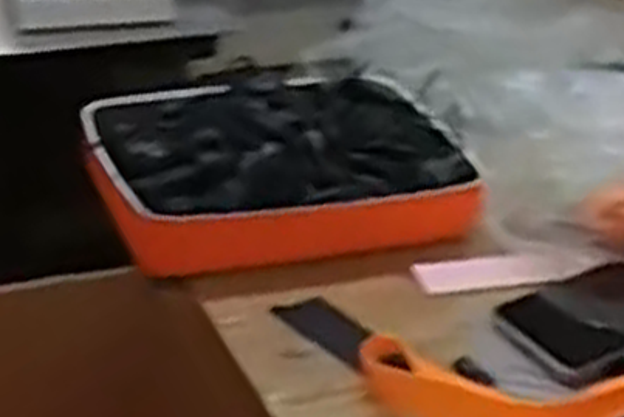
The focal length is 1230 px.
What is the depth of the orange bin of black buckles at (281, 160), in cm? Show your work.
Opposite edges: (99, 194), (458, 145)
Real size: about 26.8 cm
Size in the image = sqrt((458 - 99)^2 + (194 - 145)^2) = 362 px
Distance = focal length * real size / size in the image = 1230 * 26.8 / 362 = 91.1 cm
